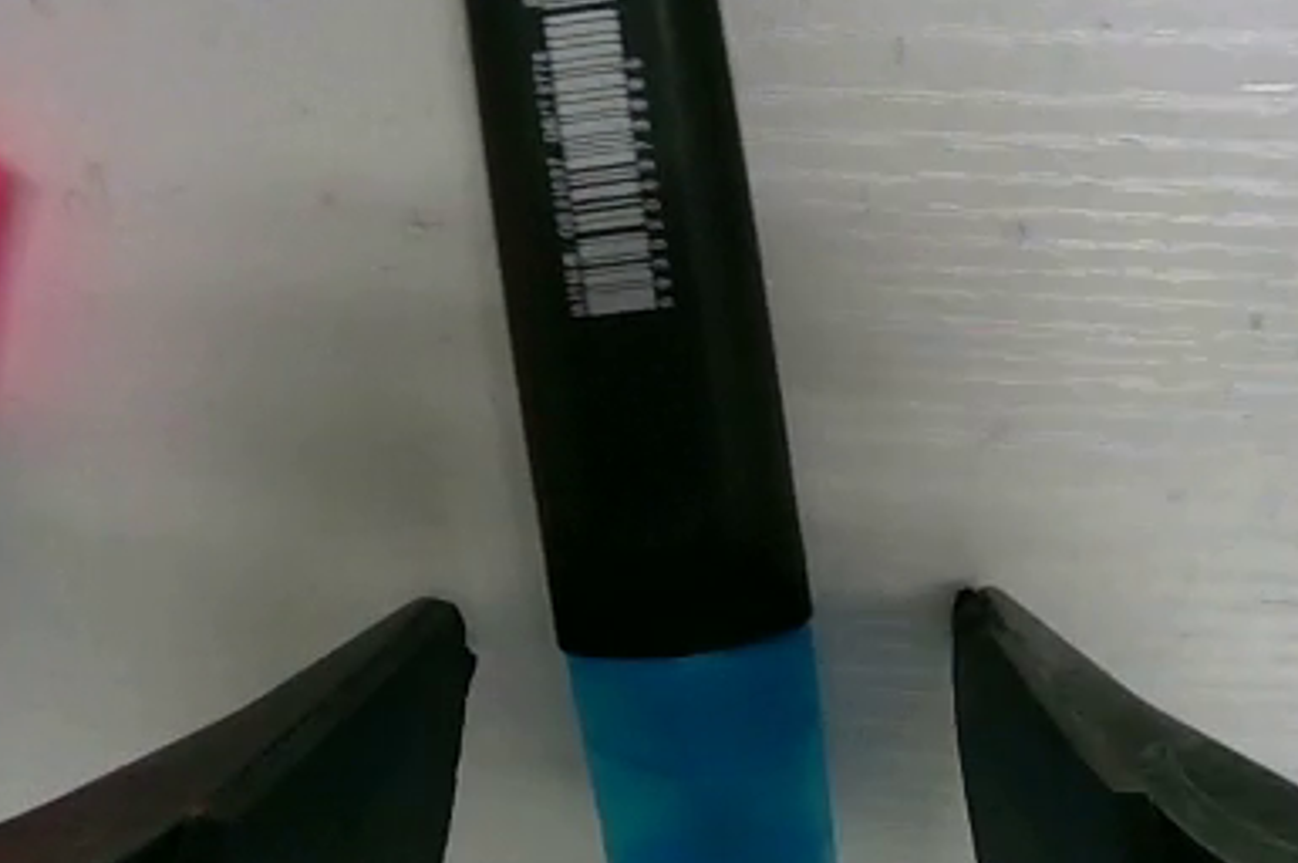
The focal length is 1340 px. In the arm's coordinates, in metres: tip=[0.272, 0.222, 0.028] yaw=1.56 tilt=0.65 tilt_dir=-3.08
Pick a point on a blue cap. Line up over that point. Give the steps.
Blue cap: at (699, 743)
Spot straight below the gripper: (708, 623)
Gap right in the picture ~ 0.000 m
Gap up in the picture ~ -0.010 m
Picture right, in the arm's axes = (cos(yaw), sin(yaw)) = (cos(1.56), sin(1.56)) = (0.011, 1.000)
Picture up, in the arm's axes = (-sin(yaw), cos(yaw)) = (-1.000, 0.011)
Move = gap right * picture right + gap up * picture up = 0.000 * (0.011, 1.000) + (-0.010) * (-1.000, 0.011) = (0.010, 0.000) m
Goal = tip + move = (0.272, 0.222) + (0.010, 0.000) = (0.282, 0.222) m
Distance to move = sqrt(0.010**2 + 0.000**2) = 0.010 m
Already lined up (within 0.02 m)? 0.010 < 0.02, so yes
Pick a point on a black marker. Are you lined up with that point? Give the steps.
Black marker: at (625, 224)
Spot straight below the gripper: (708, 623)
Gap right in the picture ~ -0.005 m
Gap up in the picture ~ 0.045 m
Picture right, in the arm's axes = (cos(yaw), sin(yaw)) = (cos(1.56), sin(1.56)) = (0.011, 1.000)
Picture up, in the arm's axes = (-sin(yaw), cos(yaw)) = (-1.000, 0.011)
Move = gap right * picture right + gap up * picture up = -0.005 * (0.011, 1.000) + 0.045 * (-1.000, 0.011) = (-0.045, -0.005) m
Goal = tip + move = (0.272, 0.222) + (-0.045, -0.005) = (0.227, 0.217) m
Distance to move = sqrt((-0.045)**2 + (-0.005)**2) = 0.045 m
Lined up (within 0.02 m)? 0.045 >= 0.02, so no
